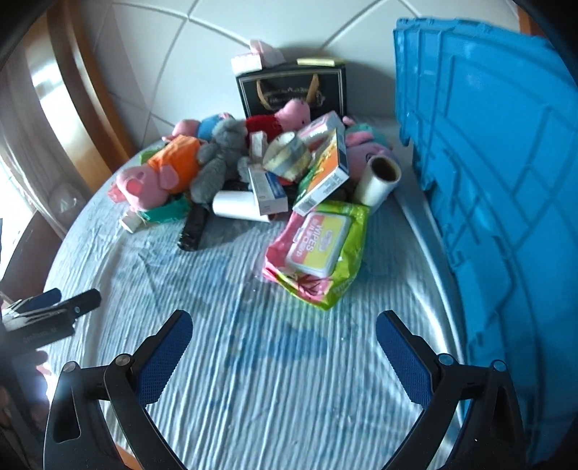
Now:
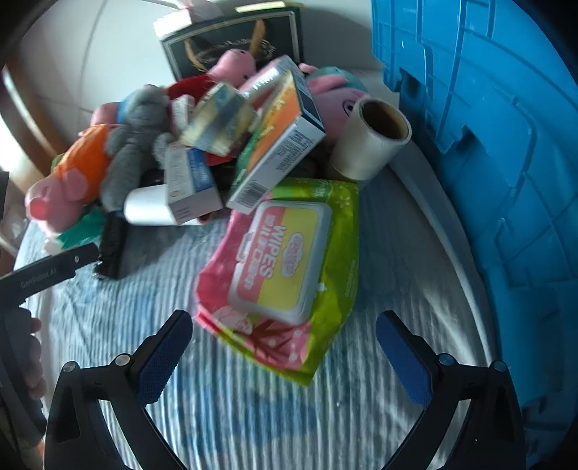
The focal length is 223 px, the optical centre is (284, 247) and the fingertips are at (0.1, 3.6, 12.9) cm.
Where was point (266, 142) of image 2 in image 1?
[318, 177]
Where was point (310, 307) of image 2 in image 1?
[332, 268]
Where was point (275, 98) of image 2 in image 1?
[324, 149]
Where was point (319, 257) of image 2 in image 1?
[340, 243]
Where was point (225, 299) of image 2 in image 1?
[282, 262]
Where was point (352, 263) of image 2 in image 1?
[359, 249]
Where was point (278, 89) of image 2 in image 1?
[327, 142]
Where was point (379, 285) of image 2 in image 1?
[377, 270]
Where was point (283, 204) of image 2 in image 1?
[323, 214]
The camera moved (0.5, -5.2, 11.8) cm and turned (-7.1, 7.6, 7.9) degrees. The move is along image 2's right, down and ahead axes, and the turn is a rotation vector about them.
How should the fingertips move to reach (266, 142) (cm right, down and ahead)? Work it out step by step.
Match in image 1: (318, 177)
Lens distortion: too large to triangulate
Estimated depth ≈ 12.7 cm
Right of the camera ≈ -1.1 cm
Down from the camera ≈ -6.5 cm
From the fingertips = (right, down, depth) - fingertips = (-1.1, -6.5, 12.7) - (0.1, 3.6, 12.9) = (-1.2, -10.1, -0.2) cm
Between the fingers? no
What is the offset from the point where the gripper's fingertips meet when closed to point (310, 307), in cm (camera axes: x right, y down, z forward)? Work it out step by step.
Match in image 1: (332, 268)
Lens distortion: small
Corrected for the turn = (332, 268) rotated by (7.1, -7.6, -7.9) degrees = (302, 236)
Parallax in y = 236 - 307 = -71 px
Pixels from centre = 236 - 247 = -11 px
Depth = (focal length * move down - pixels from centre * move ahead) / parallax = (223 * (-5.2) - (-11) * 11.8) / (-71) = (-1159.6 - (-129.8)) / (-71) = -1029.8 / (-71) = 14.5 cm
Right of the camera = (x - centre x) * depth / focal length = (310 - 284) * 14.5 / 223 = 1.7 cm
Down from the camera = (y - centre y) * depth / focal length = (307 - 247) * 14.5 / 223 = 3.9 cm
From the fingertips = (right, down, depth) - fingertips = (1.7, 3.9, 14.5) - (0.1, 3.6, 12.9) = (1.6, 0.3, 1.6) cm
Between the fingers? maybe
